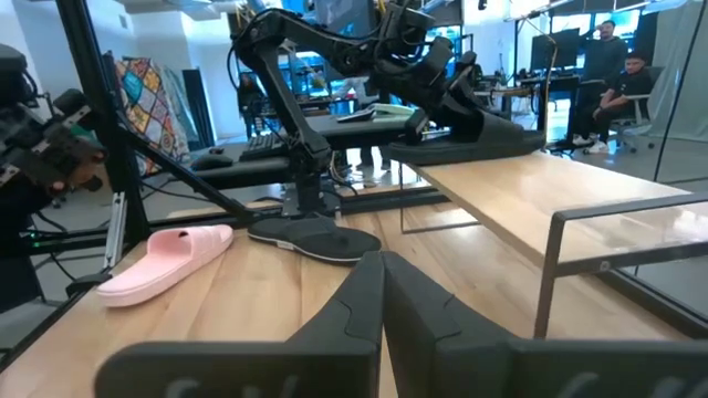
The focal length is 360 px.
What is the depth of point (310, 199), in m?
0.760
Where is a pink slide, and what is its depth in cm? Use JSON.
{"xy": [183, 248], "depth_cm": 59.2}
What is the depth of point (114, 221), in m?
0.660
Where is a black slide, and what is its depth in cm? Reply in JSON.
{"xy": [335, 244], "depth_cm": 58.1}
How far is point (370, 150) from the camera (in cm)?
109.6
